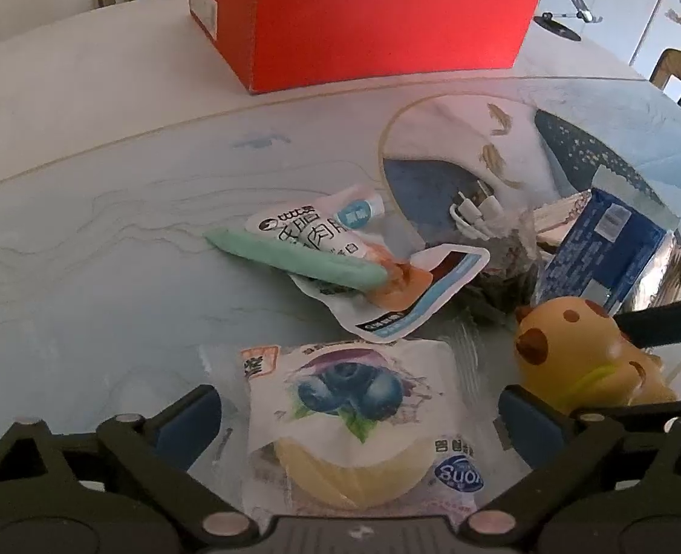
From the camera's viewpoint, the farther of the surface at (236, 461) and the surface at (237, 158) is the surface at (237, 158).
Between the surface at (22, 21) and the surface at (168, 187), the more distant from the lens is the surface at (22, 21).
The surface at (43, 197) and the surface at (63, 240) sit about 45mm from each other.
Measured from the camera, the surface at (651, 338) is 165mm away.
By my estimate, the surface at (63, 240) is 207mm from the camera.
